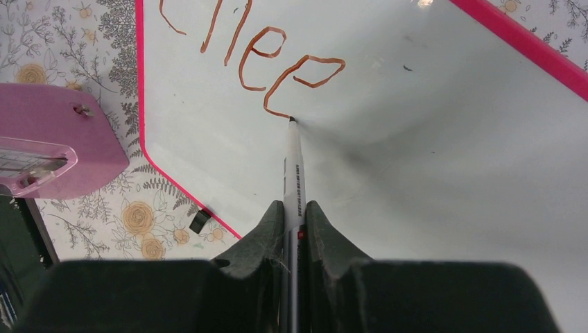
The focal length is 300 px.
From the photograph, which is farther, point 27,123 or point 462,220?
point 27,123

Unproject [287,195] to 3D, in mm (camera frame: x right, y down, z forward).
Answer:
(-4, 11, 134)

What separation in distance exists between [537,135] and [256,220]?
221mm

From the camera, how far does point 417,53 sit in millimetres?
124

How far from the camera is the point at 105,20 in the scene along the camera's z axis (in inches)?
13.98

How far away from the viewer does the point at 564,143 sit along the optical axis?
11.6 centimetres

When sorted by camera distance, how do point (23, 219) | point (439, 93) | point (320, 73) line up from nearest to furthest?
point (439, 93), point (320, 73), point (23, 219)

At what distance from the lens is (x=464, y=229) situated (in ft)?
0.528

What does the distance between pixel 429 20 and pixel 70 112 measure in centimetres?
34.7

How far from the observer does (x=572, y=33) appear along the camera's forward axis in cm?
31.7

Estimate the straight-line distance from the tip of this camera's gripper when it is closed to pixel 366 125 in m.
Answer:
0.055

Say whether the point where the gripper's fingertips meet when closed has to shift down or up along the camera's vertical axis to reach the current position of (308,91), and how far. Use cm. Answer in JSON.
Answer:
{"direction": "up", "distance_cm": 6.1}

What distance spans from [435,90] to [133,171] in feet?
1.119

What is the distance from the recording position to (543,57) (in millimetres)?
105

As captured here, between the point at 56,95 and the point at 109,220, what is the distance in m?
0.149

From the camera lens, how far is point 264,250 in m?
0.085

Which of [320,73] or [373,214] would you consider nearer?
[320,73]

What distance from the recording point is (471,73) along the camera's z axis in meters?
0.118

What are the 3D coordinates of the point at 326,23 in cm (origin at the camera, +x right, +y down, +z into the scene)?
(1.4, -6.7, 13.5)

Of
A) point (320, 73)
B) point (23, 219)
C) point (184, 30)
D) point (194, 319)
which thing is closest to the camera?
point (194, 319)

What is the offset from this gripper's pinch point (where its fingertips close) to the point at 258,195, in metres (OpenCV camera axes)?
(-0.031, 0.004, 0.106)

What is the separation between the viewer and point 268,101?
182 mm

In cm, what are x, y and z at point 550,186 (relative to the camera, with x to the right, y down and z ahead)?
(10.9, 0.7, 12.7)

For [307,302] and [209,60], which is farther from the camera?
[209,60]

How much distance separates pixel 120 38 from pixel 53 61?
0.292ft

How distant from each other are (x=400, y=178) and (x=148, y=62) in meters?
0.195

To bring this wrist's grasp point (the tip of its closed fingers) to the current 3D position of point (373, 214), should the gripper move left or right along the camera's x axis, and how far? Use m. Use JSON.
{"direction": "right", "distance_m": 0.049}
